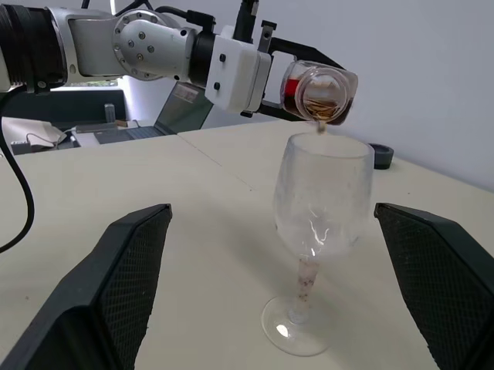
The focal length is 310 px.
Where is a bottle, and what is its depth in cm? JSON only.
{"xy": [304, 88], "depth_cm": 20.6}
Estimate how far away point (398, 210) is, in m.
0.090
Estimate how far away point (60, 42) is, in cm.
23.4
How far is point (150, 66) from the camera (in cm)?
26.1
